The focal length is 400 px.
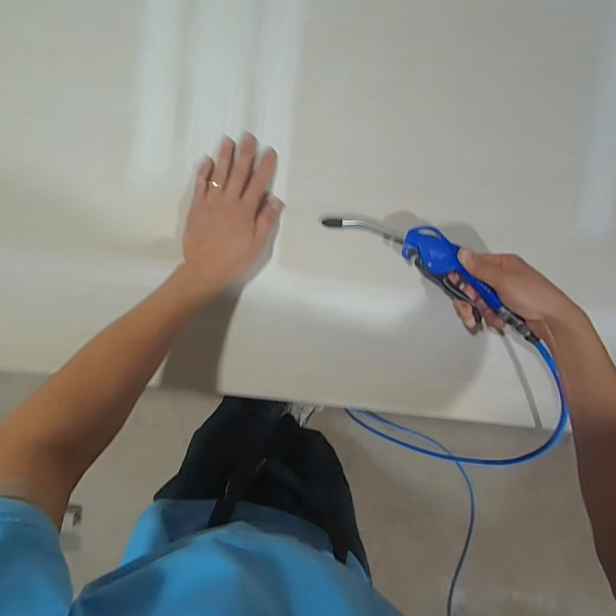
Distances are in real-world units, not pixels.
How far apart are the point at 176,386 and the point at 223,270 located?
3.479 ft

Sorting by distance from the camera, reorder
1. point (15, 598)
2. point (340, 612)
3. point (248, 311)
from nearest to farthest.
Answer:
point (15, 598)
point (340, 612)
point (248, 311)

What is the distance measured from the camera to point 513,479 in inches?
60.22

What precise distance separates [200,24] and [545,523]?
1.795m

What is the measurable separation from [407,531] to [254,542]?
131.6 cm

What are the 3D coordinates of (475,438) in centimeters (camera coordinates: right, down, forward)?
(58.4, 45.5, 138.9)

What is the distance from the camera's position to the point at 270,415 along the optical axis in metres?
0.829

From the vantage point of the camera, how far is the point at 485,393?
544 mm

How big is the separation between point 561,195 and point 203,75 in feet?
1.573

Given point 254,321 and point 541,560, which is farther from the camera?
point 541,560

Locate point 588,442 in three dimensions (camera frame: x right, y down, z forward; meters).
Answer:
(0.275, 0.132, 0.390)

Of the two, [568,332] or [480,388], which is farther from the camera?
[480,388]

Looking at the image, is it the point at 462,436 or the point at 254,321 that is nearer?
the point at 254,321

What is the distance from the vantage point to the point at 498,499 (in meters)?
1.569

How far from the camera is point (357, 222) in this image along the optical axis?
1.707 ft

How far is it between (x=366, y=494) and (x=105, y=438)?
49.58 inches

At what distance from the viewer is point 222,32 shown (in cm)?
50.8

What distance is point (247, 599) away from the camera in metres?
0.264

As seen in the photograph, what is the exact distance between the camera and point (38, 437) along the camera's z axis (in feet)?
0.997

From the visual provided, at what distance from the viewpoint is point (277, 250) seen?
0.528 metres

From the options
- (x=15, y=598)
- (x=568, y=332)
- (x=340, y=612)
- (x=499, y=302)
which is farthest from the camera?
(x=499, y=302)

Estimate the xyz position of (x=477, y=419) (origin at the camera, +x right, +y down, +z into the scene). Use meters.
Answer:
(0.230, 0.153, 0.542)

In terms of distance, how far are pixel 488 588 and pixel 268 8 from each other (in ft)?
6.443
